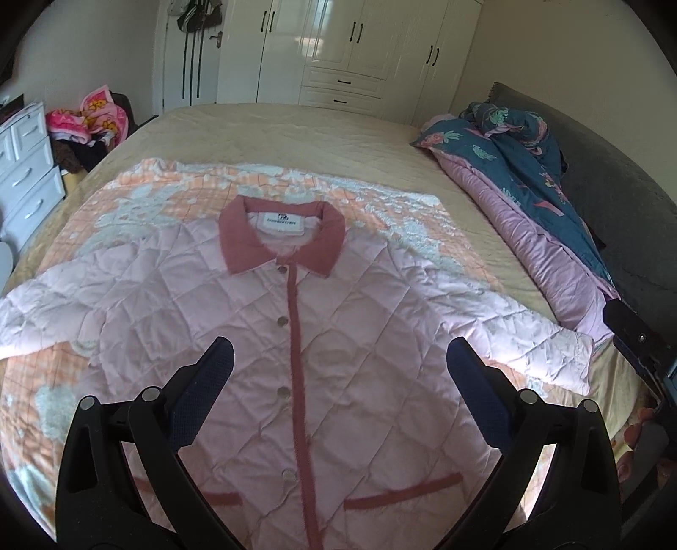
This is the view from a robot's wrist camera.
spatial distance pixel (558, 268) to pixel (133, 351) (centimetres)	90.4
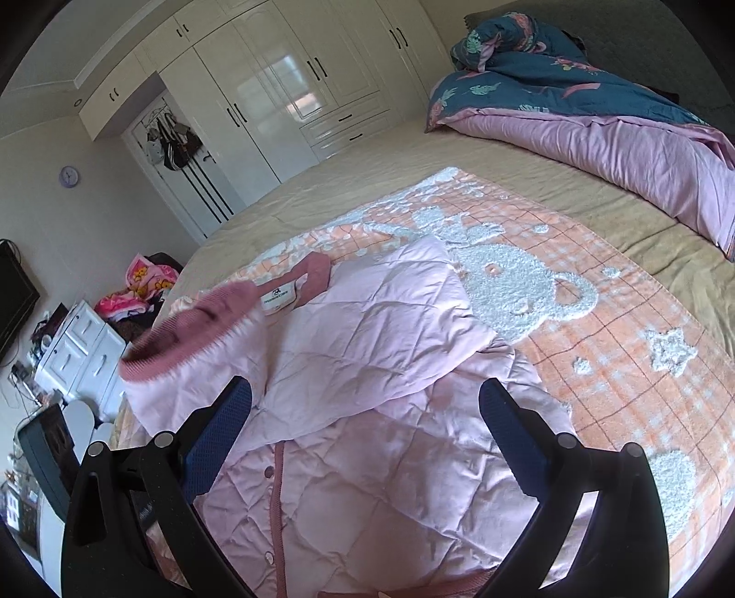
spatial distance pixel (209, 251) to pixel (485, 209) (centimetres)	120.6
